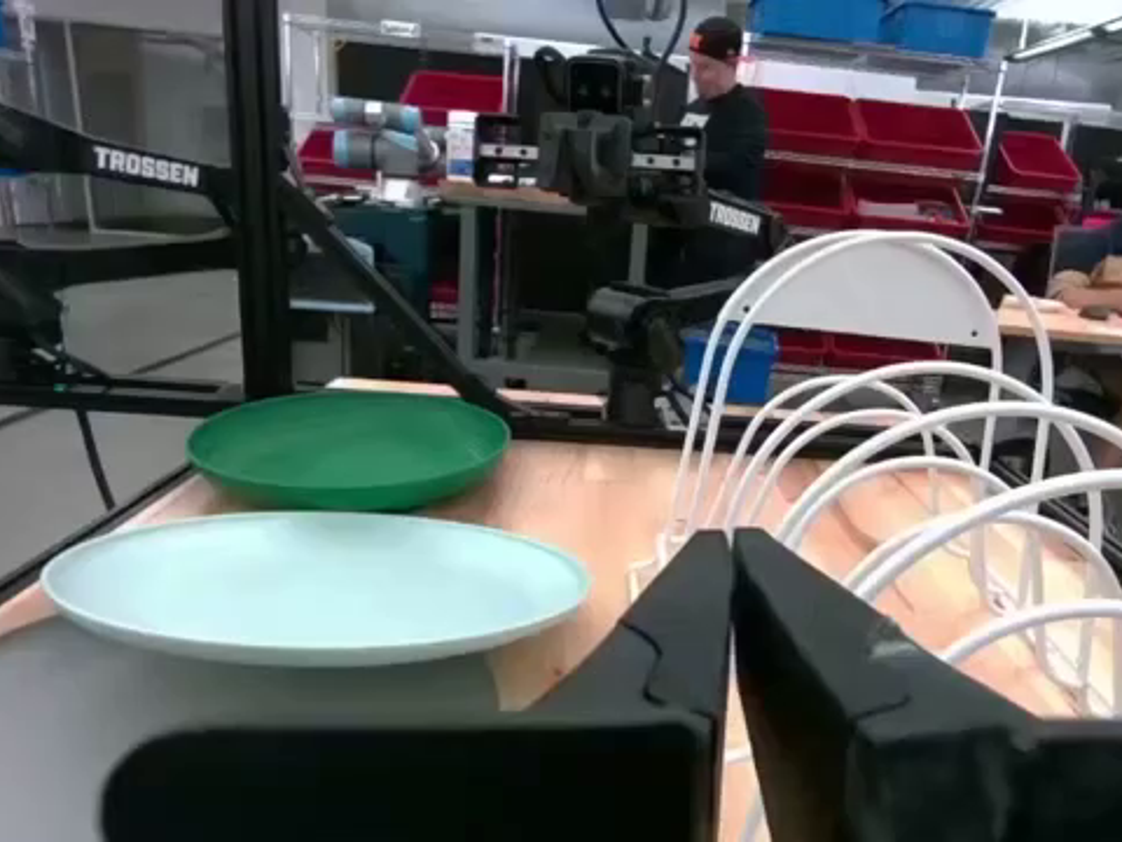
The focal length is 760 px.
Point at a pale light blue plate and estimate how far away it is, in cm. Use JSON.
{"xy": [274, 588], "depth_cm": 44.2}
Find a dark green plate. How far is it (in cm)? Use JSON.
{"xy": [363, 452], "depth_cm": 63.9}
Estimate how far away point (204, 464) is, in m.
0.55
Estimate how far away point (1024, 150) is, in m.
3.54
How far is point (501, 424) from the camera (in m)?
0.66
